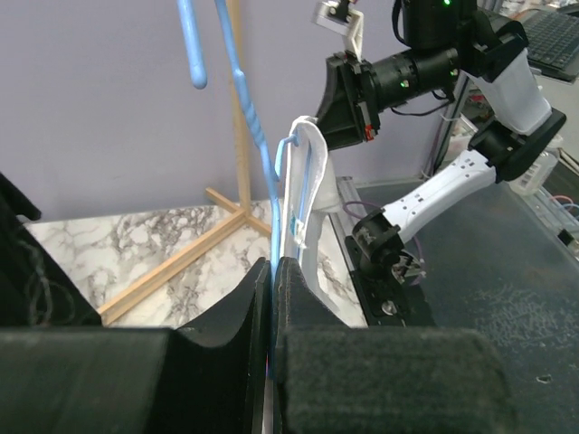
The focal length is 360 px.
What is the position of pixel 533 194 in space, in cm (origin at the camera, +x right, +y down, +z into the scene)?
(62.1, -7.0, 90.7)

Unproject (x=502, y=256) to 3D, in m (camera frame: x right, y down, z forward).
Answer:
(0.462, 0.076, 0.775)

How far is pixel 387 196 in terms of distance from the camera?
904 mm

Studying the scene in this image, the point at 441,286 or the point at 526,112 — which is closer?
the point at 526,112

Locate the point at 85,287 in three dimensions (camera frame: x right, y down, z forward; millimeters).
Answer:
(-406, 129, 688)

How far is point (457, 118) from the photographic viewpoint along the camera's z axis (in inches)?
32.39

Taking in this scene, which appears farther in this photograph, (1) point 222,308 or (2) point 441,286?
(2) point 441,286

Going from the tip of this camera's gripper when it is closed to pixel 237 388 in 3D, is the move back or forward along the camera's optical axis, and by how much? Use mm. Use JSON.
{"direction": "back", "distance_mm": 96}

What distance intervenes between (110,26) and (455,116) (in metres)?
0.73

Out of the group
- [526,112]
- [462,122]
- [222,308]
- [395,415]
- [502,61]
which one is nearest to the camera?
[395,415]

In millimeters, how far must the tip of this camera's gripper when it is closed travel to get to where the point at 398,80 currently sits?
338

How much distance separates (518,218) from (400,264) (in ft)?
1.29

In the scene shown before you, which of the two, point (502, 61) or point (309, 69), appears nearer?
point (502, 61)

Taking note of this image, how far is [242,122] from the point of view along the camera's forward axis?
635 millimetres

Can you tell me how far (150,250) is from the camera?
76.0 centimetres

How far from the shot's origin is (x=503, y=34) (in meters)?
0.40

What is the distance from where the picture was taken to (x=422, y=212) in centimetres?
60.6

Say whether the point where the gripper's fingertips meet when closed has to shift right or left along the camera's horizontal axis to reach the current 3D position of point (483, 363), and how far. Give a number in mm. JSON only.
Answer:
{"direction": "right", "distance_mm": 25}

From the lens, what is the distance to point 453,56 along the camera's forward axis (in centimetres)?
39.2

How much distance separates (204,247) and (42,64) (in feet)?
1.44

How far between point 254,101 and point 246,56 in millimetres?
95

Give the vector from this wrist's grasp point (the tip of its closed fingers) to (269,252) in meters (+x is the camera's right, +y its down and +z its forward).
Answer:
(-0.044, 0.048, 0.614)

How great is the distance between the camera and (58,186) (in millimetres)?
804

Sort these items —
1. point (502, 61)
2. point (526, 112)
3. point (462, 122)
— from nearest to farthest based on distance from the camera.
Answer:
point (502, 61) < point (526, 112) < point (462, 122)

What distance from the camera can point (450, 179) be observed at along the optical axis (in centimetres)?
60.4

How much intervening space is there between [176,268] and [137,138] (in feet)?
0.96

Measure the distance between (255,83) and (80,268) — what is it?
52.0cm
